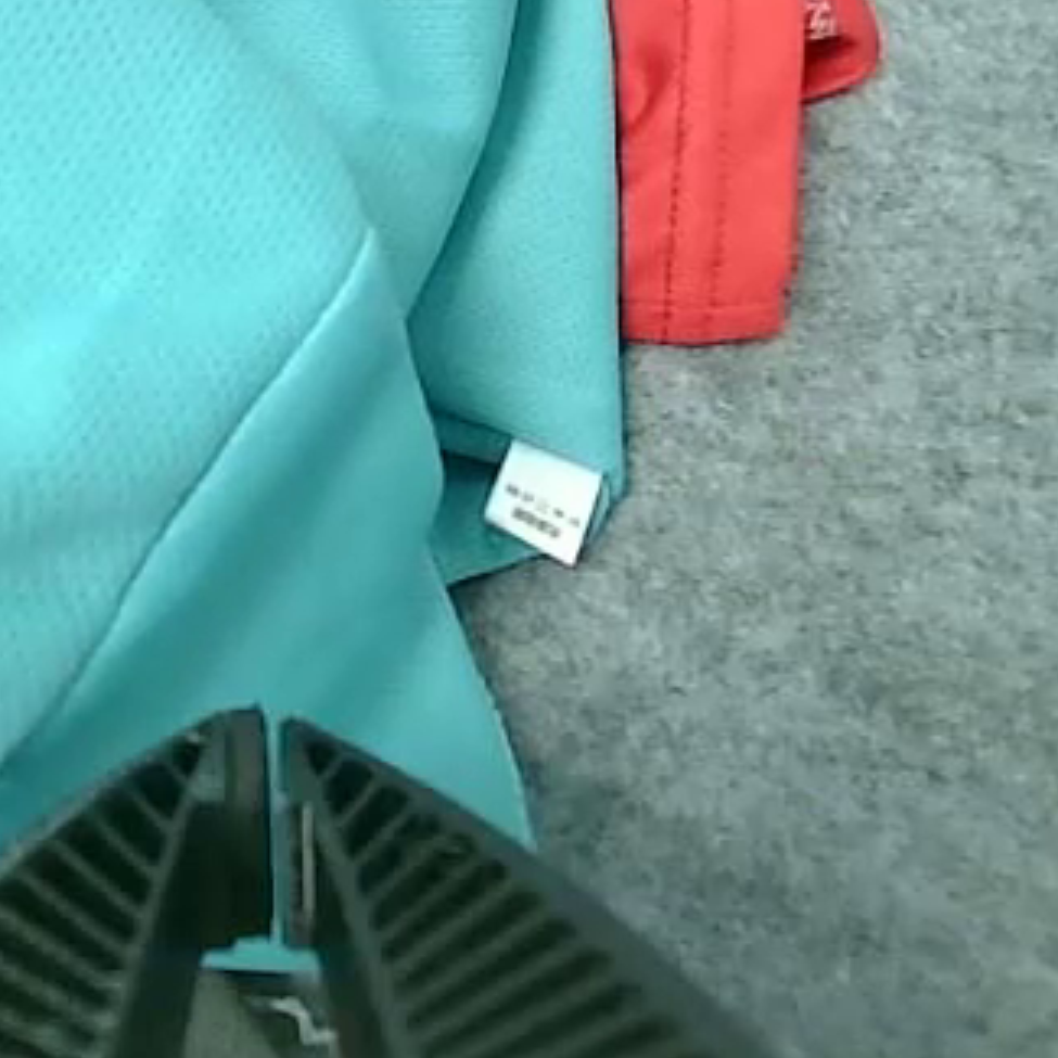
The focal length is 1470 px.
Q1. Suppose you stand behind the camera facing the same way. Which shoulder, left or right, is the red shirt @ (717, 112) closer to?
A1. right

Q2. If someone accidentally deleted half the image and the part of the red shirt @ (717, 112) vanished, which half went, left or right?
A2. right

